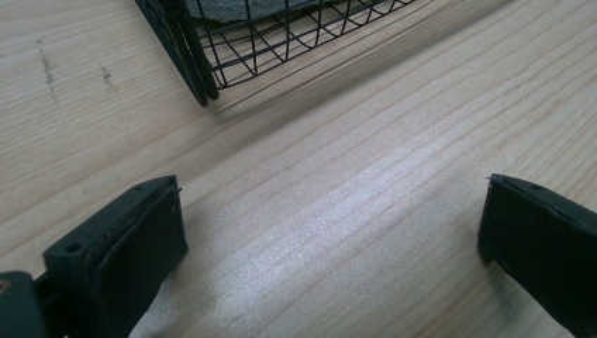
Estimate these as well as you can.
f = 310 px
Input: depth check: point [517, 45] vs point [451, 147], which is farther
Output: Point [517, 45]
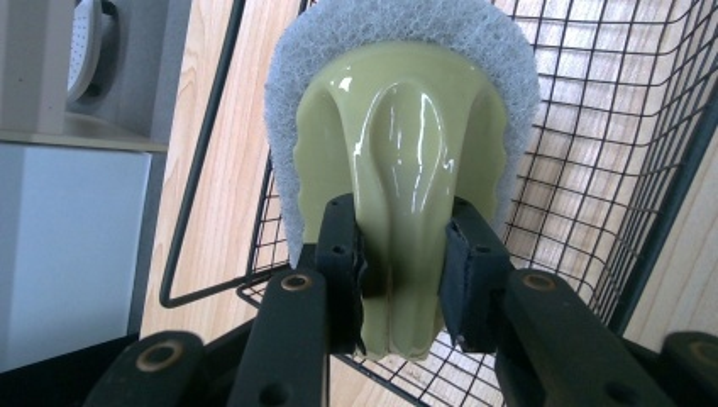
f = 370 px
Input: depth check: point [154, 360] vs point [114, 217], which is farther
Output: Point [114, 217]
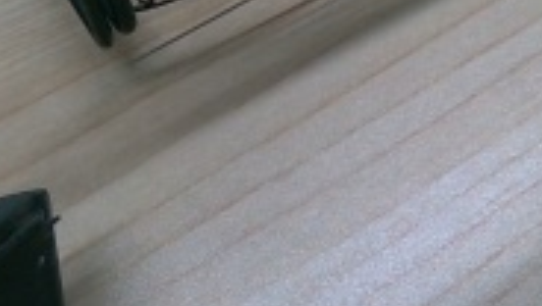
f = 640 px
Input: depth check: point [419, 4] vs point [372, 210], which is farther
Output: Point [419, 4]
